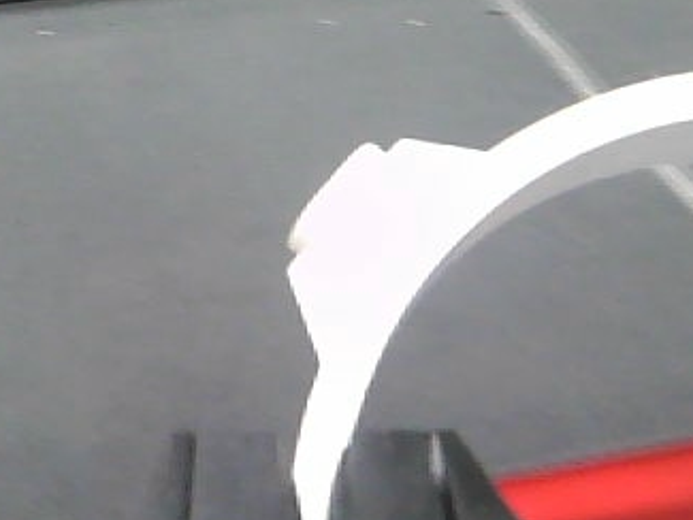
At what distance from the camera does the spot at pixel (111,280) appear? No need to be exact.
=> The camera is 72 cm from the spot at pixel (111,280).
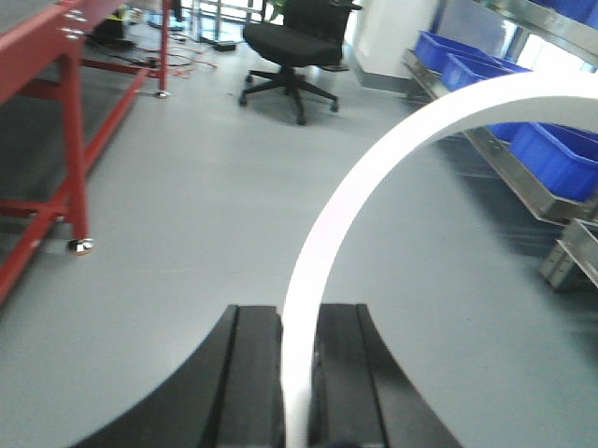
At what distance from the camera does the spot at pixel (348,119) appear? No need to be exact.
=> The camera is 287 cm from the spot at pixel (348,119).
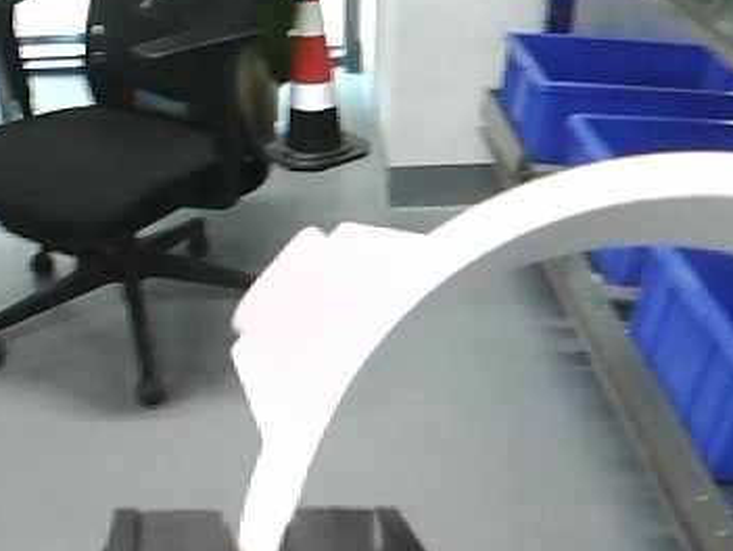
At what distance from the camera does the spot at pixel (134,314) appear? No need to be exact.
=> The camera is 200 cm from the spot at pixel (134,314).
